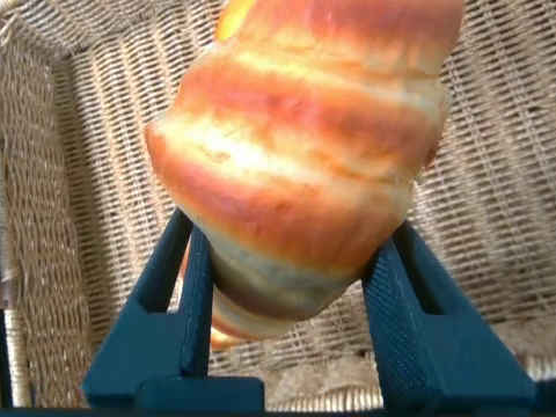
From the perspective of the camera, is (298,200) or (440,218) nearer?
(298,200)

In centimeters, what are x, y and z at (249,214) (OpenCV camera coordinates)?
(-0.6, 0.1, 7.6)

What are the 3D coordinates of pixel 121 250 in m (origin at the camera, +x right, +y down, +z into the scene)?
(-0.121, 0.033, 0.282)

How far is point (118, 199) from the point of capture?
0.938 feet

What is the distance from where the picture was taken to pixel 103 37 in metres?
0.304

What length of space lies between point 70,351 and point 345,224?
0.246 meters

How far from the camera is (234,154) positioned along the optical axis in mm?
76

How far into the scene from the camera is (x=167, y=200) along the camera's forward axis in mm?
277

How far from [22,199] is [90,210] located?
5.0 cm

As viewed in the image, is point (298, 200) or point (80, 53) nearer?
point (298, 200)

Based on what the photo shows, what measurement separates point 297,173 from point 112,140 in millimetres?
262

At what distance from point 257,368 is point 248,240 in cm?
19.2

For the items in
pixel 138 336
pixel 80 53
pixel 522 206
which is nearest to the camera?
pixel 138 336

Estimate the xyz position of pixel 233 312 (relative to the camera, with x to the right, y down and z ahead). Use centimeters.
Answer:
(-1.2, 2.8, 10.2)

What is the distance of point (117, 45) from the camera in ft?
0.995

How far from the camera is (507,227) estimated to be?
0.226 meters

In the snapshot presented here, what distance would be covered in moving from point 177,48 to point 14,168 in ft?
0.489

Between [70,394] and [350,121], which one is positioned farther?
[70,394]

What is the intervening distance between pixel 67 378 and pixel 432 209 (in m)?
0.257

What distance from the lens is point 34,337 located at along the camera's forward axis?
226 millimetres

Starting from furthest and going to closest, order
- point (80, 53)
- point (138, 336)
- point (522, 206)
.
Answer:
point (80, 53), point (522, 206), point (138, 336)

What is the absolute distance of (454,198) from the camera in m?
0.235

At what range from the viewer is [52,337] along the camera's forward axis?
237 mm
